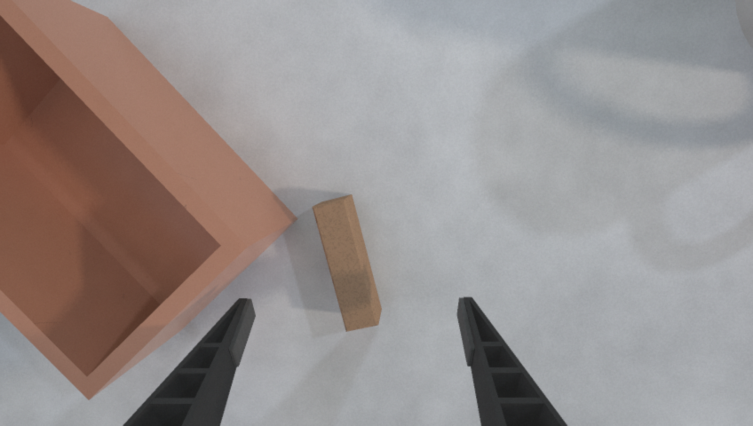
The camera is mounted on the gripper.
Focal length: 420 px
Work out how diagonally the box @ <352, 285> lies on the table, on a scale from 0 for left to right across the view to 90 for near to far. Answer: Roughly 76°.
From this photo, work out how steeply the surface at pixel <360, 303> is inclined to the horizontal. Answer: Roughly 0°.
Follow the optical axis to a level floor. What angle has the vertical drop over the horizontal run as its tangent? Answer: Roughly 81°.
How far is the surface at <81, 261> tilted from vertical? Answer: Roughly 0°.
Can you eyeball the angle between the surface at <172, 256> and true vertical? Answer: Roughly 90°.
